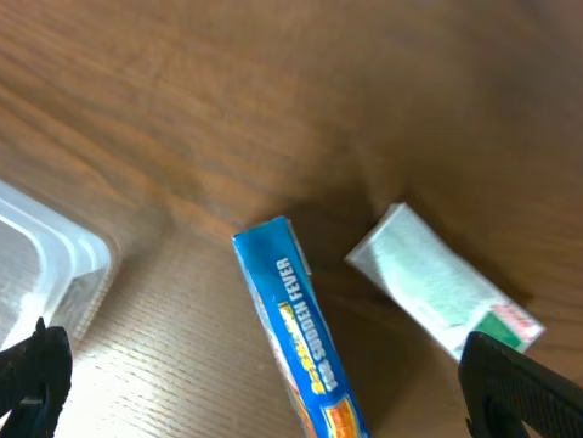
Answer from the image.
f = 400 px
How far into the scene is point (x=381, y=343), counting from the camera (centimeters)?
About 27.7 cm.

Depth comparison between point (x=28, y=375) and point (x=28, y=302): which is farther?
Point (x=28, y=302).

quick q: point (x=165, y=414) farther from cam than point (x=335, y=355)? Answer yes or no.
Yes.

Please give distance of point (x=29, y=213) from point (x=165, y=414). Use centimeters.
About 16.8 cm.

